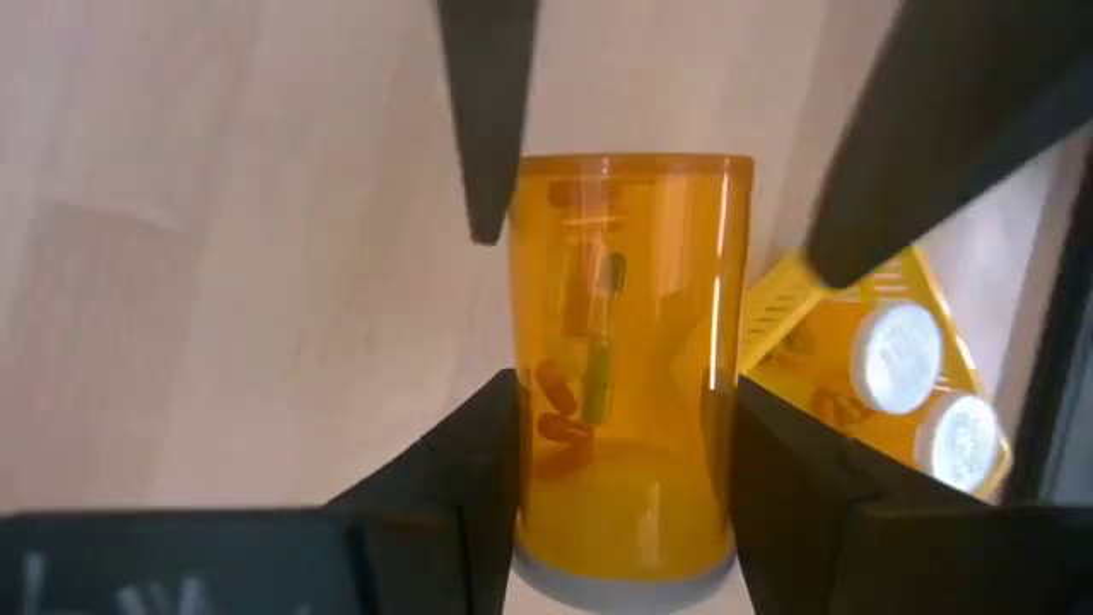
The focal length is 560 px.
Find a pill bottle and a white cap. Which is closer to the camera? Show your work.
Pill bottle: at (627, 221), depth ≈ 8.1 cm
White cap: at (897, 340), depth ≈ 21.2 cm
Comparison: 8.1 < 21.2
Closer to the camera: pill bottle
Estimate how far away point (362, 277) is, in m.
0.202
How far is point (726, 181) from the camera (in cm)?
8.2
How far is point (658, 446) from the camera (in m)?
0.083
